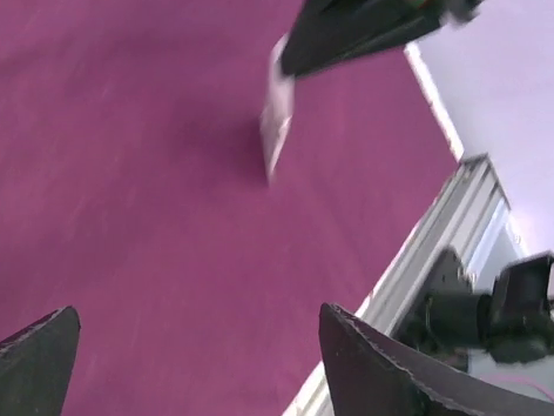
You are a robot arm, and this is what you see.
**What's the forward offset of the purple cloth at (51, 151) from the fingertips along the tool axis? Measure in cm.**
~14.6 cm

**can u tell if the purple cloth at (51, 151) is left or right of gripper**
Left

